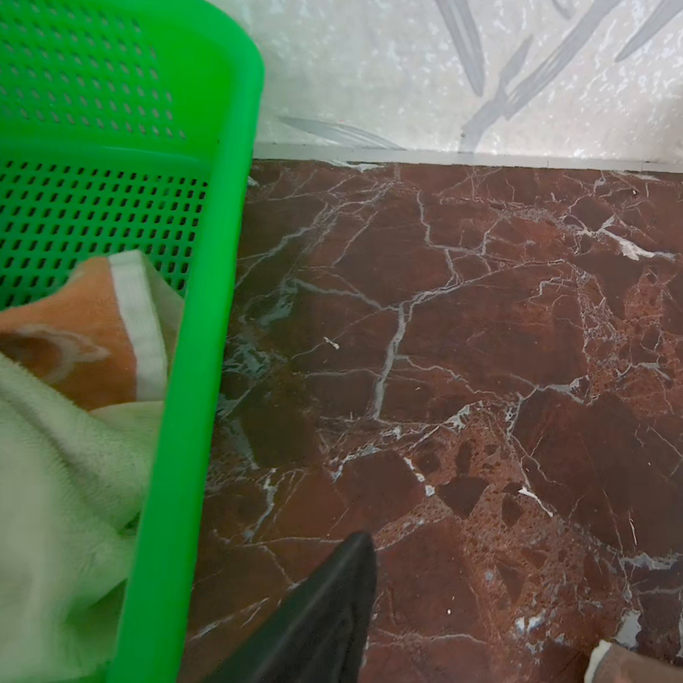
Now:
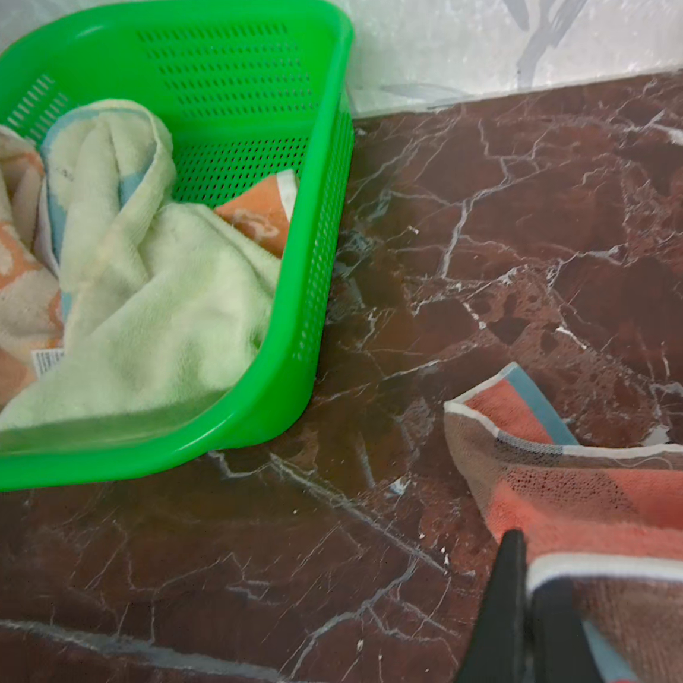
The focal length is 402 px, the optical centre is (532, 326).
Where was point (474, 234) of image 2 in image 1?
[415, 355]
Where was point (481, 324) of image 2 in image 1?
[428, 489]
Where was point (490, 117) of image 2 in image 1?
[431, 190]
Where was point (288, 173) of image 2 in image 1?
[136, 259]
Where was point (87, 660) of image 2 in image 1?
out of view
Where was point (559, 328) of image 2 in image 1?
[522, 489]
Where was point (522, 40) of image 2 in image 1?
[474, 105]
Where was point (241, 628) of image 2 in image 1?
out of view
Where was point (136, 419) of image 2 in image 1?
out of view
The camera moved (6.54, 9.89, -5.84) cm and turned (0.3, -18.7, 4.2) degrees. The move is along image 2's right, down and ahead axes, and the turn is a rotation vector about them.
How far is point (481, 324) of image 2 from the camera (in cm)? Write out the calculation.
Match in image 1: (428, 489)
Lens distortion: small, but non-square pixels can throw off triangulation
Depth ~ 31.4 cm
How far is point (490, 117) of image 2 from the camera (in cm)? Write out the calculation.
Match in image 1: (431, 190)
Lens distortion: small, but non-square pixels can throw off triangulation
Depth ~ 42.3 cm
